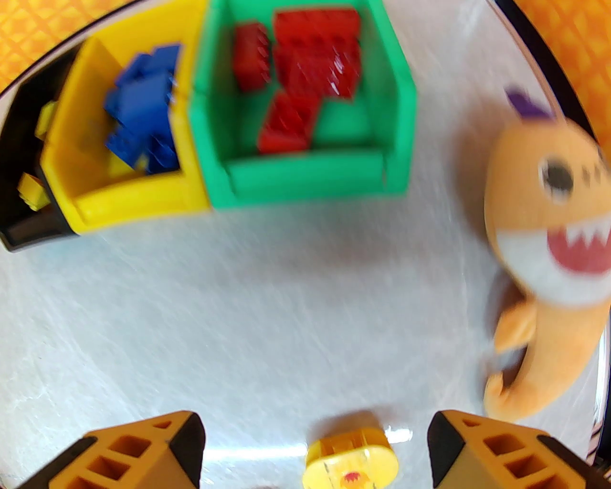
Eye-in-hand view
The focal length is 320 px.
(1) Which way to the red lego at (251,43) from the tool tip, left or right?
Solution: Pretty sure it's left.
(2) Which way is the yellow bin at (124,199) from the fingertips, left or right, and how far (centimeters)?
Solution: From here, 12.4 cm to the left.
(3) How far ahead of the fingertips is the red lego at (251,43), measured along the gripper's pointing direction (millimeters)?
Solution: Looks like 198 mm.
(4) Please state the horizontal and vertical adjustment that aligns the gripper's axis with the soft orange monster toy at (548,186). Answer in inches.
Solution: You'd move 5.0 in to the right and 2.4 in up.
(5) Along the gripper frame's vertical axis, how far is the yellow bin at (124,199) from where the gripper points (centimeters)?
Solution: The gripper's vertical error to the yellow bin at (124,199), expressed in its own frame, is 3.8 cm up.
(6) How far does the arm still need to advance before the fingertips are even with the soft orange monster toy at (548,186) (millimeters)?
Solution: Around 79 mm to go.
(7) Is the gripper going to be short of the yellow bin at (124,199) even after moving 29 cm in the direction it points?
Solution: No
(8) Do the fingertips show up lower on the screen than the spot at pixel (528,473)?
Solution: No.
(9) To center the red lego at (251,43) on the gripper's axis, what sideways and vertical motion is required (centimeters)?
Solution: The alignment correction needed for the red lego at (251,43) in the tool frame is 4.7 cm to the left and 14.4 cm up.
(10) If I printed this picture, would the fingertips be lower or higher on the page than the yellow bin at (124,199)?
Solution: In the picture, the fingertips appear lower than the yellow bin at (124,199).
